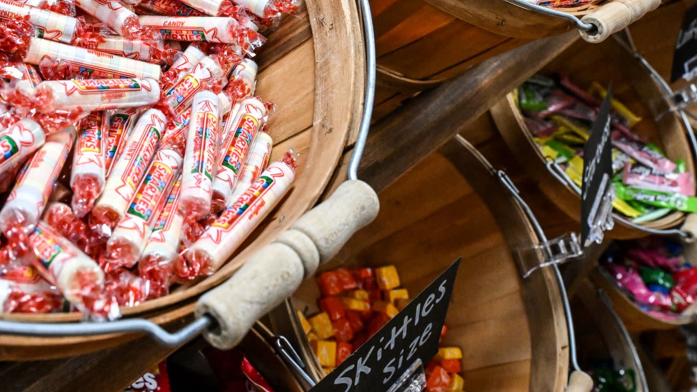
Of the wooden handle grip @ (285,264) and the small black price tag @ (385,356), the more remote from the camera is the small black price tag.
